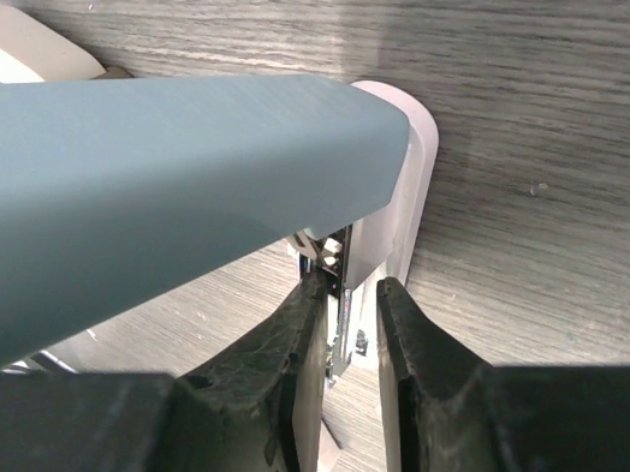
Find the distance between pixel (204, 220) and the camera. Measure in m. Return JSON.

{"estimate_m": 0.082}

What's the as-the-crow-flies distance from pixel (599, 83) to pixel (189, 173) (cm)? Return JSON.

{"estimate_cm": 7.7}

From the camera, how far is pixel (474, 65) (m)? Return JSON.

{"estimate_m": 0.108}

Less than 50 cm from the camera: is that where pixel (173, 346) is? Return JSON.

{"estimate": true}

